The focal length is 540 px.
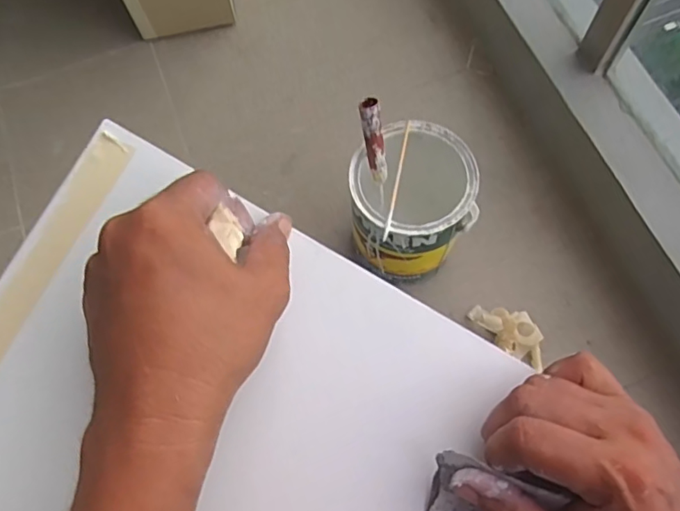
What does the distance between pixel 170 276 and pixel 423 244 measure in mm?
510

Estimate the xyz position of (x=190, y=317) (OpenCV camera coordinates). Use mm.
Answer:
(-62, 25, 225)

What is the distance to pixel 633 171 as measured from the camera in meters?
0.801

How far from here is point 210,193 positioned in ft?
0.871

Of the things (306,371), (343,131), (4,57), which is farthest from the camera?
(4,57)

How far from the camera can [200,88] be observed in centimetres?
101.7

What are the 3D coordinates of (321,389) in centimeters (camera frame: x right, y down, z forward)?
(-1.1, 7.7, 31.1)

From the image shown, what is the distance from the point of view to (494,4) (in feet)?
3.077

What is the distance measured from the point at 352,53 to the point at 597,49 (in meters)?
0.426

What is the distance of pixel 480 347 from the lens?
31.3cm

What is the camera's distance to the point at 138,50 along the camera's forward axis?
3.422 ft

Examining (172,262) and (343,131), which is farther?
(343,131)

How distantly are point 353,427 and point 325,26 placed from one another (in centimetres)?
92.6

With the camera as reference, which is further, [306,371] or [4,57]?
[4,57]

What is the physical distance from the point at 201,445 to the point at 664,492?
205 mm

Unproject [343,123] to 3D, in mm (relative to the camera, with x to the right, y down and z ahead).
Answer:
(7, -231, 954)

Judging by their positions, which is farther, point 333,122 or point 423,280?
point 333,122

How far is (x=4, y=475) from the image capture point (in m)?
0.309

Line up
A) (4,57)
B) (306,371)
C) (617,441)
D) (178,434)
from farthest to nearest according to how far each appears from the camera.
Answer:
(4,57) > (306,371) > (617,441) > (178,434)

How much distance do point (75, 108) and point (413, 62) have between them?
634 millimetres

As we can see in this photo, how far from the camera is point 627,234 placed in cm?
79.4

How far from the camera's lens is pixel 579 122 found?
832 mm

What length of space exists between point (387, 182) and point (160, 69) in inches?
21.87
